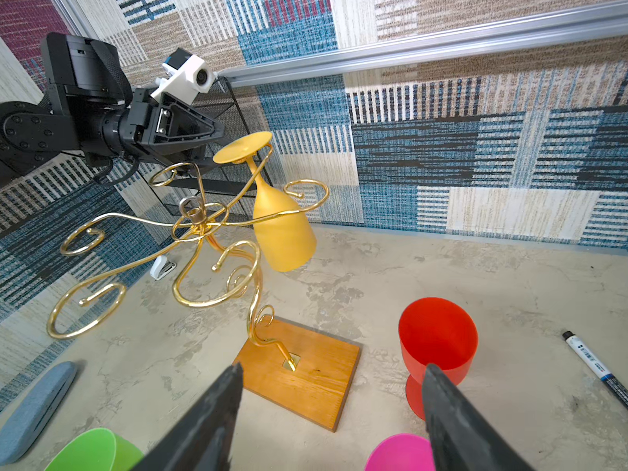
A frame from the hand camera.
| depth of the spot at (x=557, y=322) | 41.1 centimeters |
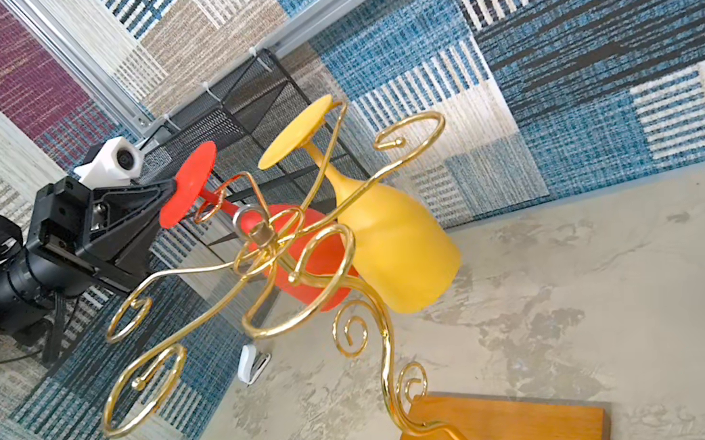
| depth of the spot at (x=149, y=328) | 86.6 centimeters |
